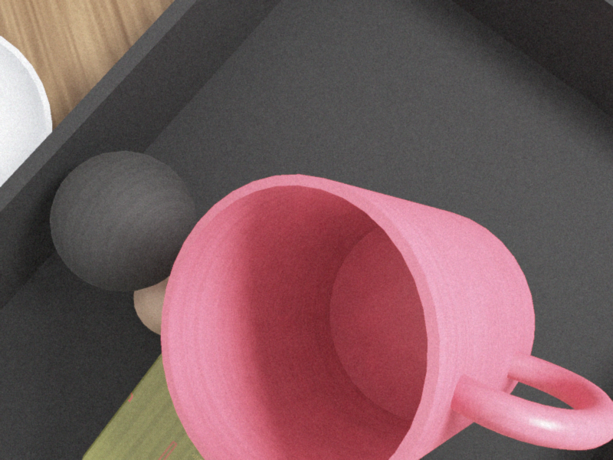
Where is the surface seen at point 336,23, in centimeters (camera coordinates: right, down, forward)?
(1.7, -11.9, 35.8)

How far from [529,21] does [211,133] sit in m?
0.181

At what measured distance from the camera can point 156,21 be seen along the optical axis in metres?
0.281

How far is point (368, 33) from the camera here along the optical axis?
1.171 ft

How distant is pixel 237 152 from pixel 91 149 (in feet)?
0.266

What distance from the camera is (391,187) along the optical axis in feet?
1.118

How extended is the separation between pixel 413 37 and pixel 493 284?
0.203 metres

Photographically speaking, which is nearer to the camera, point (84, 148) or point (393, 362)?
point (393, 362)

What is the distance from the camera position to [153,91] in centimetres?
30.7

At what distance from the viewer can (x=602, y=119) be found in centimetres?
34.7

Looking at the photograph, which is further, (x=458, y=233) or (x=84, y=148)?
(x=84, y=148)

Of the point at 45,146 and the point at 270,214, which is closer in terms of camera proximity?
the point at 270,214

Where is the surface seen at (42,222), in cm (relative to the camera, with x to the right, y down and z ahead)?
(-12.9, -0.4, 30.3)

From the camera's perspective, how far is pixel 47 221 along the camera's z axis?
30.6 cm

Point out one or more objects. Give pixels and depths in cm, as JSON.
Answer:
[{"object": "mug", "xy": [346, 331], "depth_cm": 27.5}]

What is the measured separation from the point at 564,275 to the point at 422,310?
4.61 inches

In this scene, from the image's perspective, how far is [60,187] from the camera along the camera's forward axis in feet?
0.862

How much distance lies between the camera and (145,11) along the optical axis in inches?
14.30
